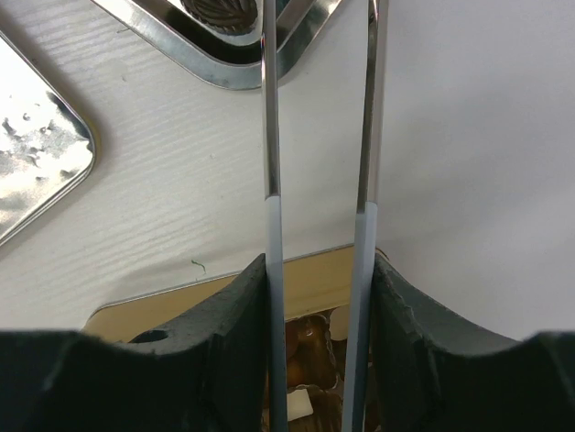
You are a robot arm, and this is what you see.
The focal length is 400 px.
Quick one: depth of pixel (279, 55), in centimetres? 18.9 centimetres or so.
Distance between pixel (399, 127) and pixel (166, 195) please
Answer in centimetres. It's about 13.1 centimetres.
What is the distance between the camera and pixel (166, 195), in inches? Pixel (166, 195) sits about 8.5 inches away.
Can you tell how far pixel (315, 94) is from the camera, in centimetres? Somewhere near 20.5 centimetres.
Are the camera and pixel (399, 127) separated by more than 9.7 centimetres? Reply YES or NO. YES
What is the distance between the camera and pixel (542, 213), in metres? I'd estimate 0.234 metres.
